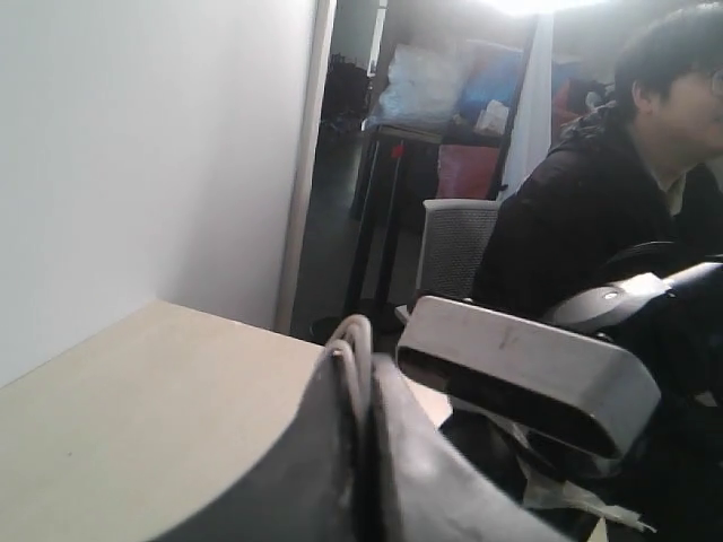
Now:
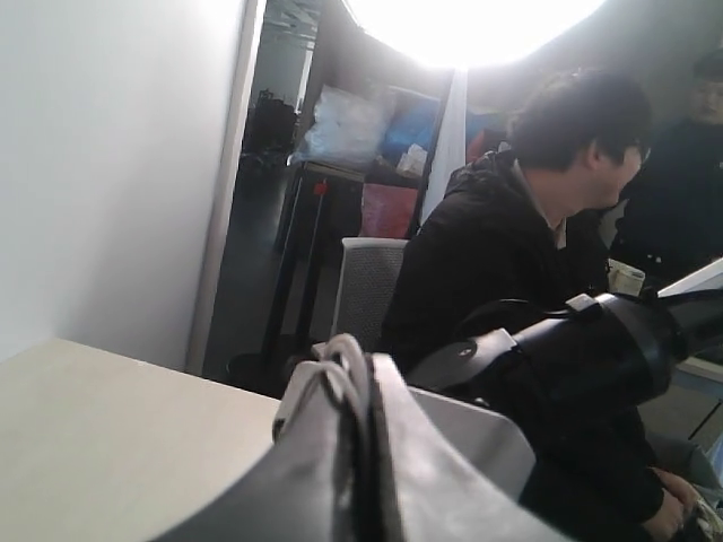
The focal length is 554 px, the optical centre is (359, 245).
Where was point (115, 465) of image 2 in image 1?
[220, 417]
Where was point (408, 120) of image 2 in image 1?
[487, 75]
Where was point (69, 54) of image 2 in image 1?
[158, 26]
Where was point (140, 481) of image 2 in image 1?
[243, 433]
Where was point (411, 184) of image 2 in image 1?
[491, 143]
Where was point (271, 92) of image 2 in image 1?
[343, 55]
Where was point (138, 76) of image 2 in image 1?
[221, 44]
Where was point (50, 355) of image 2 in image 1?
[155, 315]
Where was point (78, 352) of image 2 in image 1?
[179, 313]
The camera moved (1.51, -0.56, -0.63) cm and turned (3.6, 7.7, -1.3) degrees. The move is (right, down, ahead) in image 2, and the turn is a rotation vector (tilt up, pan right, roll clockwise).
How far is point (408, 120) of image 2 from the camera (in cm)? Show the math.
Same point in image 1: (487, 75)
Lens distortion: small
Corrected for the turn = (487, 75) rotated by (-3.6, -7.7, 1.3) degrees = (412, 118)
Disparity in x = 412 - 408 = 4 px, too small to triangulate
Depth ≈ 348.5 cm
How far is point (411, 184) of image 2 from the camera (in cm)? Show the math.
Same point in image 1: (491, 143)
Lens distortion: small
Corrected for the turn = (491, 143) rotated by (-3.6, -7.7, 1.3) degrees = (415, 183)
Disparity in x = 415 - 411 = 4 px, too small to triangulate
Depth ≈ 347.9 cm
